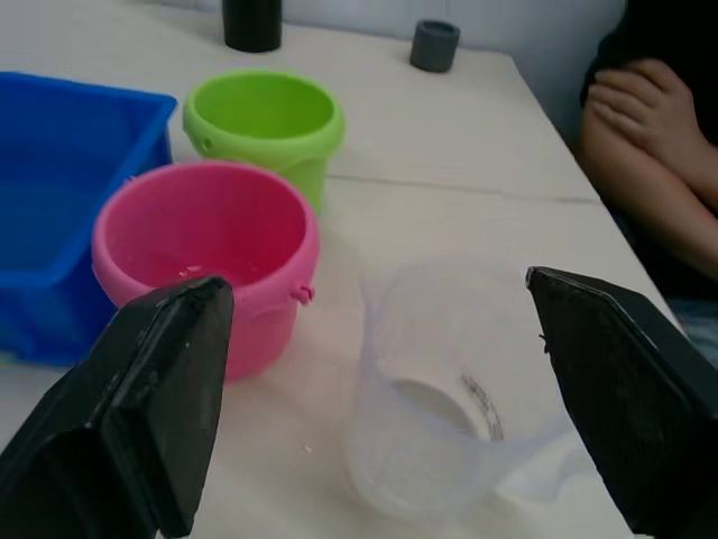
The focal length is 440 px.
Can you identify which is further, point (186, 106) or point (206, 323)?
point (186, 106)

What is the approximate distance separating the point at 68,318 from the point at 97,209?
2.16 inches

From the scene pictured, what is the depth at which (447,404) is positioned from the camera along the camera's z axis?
0.797 ft

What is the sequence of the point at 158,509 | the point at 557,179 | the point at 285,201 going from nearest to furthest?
the point at 158,509, the point at 285,201, the point at 557,179

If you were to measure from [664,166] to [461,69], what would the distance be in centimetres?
30.4

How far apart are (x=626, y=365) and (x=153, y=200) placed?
224 mm

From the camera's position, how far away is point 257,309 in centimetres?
18.6

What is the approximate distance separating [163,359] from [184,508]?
2.4 centimetres

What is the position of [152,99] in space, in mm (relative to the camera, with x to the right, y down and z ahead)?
(-146, -118, 307)

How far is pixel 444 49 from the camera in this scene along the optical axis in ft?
1.93

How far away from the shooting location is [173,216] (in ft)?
0.79

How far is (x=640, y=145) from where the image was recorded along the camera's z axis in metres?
0.57

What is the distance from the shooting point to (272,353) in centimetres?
24.3

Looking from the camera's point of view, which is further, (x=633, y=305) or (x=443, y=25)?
(x=443, y=25)

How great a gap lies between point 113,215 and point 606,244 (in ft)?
1.25

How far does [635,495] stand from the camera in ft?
0.21

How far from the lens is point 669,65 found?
1.876 ft

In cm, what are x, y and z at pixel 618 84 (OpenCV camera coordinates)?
(34.9, -24.3, 58.3)

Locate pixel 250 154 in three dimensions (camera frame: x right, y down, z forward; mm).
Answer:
(-65, -67, 265)

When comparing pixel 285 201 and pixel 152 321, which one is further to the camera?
pixel 285 201

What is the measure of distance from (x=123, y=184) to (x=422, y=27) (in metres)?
0.50

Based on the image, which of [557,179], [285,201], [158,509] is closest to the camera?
[158,509]

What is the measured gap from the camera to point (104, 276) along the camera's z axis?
18.1cm
